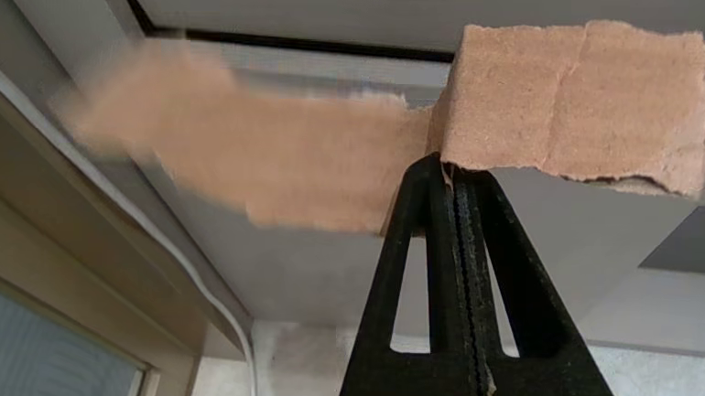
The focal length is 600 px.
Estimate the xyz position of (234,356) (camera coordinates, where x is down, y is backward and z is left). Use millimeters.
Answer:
(201, -771, 148)

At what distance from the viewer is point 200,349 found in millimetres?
759

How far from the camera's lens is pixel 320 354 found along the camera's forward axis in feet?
2.585

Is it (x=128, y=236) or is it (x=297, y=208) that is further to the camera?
(x=128, y=236)

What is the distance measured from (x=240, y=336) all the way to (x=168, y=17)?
1.525ft

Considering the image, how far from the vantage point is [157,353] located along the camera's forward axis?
66.9 centimetres

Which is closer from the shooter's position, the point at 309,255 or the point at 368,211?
the point at 368,211

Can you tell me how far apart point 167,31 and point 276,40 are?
0.173ft

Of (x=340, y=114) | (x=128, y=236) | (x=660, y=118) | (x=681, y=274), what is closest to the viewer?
(x=660, y=118)

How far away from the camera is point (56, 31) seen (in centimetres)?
29.0

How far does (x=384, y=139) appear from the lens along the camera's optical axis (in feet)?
0.421

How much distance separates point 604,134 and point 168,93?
9.4 centimetres

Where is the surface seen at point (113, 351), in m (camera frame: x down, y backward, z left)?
(0.152, -0.605, 0.234)

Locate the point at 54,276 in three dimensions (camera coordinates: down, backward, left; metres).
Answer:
(0.059, -0.463, 0.221)

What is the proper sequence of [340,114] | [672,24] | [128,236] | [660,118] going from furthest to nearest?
1. [128,236]
2. [672,24]
3. [340,114]
4. [660,118]

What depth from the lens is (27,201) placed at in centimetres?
37.9

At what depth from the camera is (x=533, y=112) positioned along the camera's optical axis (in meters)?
0.099

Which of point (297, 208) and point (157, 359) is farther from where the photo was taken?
point (157, 359)

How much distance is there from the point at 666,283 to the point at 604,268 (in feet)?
1.138

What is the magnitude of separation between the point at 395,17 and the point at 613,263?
329 mm

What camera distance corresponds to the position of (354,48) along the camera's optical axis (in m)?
0.293

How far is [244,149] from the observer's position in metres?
0.130

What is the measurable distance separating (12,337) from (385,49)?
0.361 meters
